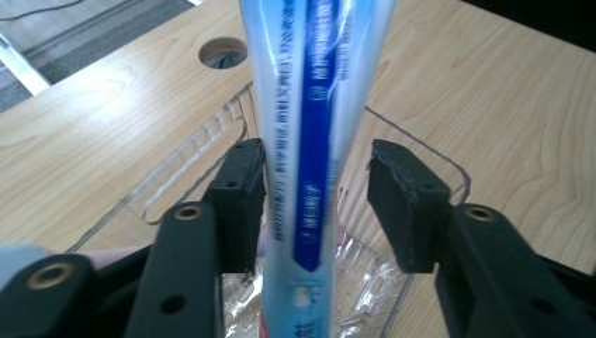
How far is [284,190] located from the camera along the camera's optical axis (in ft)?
0.31

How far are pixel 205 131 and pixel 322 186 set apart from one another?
0.597 ft

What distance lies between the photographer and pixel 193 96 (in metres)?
0.27

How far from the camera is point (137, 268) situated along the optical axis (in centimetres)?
6.9

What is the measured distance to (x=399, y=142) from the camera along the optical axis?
24.4cm

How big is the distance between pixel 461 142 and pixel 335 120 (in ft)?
0.67

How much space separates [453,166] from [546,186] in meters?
0.07

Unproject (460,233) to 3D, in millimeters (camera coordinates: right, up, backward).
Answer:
(36, -14, -68)

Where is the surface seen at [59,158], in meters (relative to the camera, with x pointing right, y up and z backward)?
(-0.186, 0.008, -0.236)

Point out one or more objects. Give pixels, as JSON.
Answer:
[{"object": "clear plastic box", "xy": [422, 151]}]

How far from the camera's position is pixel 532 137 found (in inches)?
10.08

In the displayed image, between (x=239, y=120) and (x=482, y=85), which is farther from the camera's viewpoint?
(x=482, y=85)

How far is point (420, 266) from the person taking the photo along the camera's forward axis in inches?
3.23

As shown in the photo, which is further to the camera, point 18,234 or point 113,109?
point 113,109

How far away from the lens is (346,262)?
199 mm

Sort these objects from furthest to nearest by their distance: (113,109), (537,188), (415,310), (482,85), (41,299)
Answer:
1. (482,85)
2. (113,109)
3. (537,188)
4. (415,310)
5. (41,299)

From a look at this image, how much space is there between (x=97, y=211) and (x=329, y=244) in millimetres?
190

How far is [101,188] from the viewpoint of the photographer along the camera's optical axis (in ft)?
0.73
